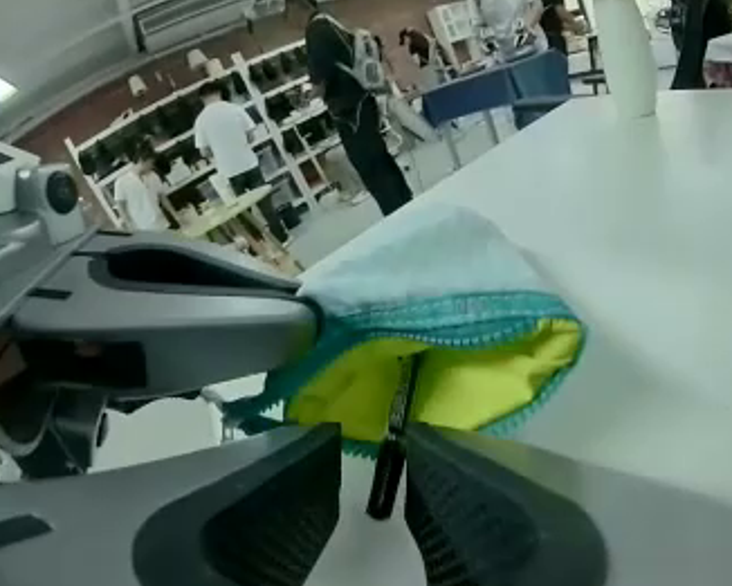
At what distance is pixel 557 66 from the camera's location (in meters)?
1.738

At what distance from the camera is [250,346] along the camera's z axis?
113mm

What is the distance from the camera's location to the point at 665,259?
181 mm

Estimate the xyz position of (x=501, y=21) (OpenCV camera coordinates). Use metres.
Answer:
(0.961, -1.897, 1.861)

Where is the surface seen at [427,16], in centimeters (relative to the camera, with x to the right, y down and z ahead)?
(91.3, -408.2, 406.6)

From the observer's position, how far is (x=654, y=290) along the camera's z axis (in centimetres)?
16.9

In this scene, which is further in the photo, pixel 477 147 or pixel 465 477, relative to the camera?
pixel 477 147

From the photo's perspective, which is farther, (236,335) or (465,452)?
(236,335)

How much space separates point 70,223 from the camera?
117mm

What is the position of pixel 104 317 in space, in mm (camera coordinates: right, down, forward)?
(-80, 9, 91)

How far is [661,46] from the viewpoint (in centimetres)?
291.6

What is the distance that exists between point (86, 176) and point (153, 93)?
112.8cm

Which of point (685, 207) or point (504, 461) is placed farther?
point (685, 207)

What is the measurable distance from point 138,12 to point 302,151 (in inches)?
90.06

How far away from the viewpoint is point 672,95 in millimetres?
385

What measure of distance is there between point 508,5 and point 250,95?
2736 mm

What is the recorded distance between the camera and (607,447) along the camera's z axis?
124 mm

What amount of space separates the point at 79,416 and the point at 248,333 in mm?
87

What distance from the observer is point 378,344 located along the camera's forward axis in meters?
0.140

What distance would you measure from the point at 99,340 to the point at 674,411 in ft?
0.727

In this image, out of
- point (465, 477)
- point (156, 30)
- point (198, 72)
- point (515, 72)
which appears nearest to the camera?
point (465, 477)

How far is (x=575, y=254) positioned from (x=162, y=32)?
4266mm

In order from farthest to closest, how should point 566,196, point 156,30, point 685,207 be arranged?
point 156,30
point 566,196
point 685,207
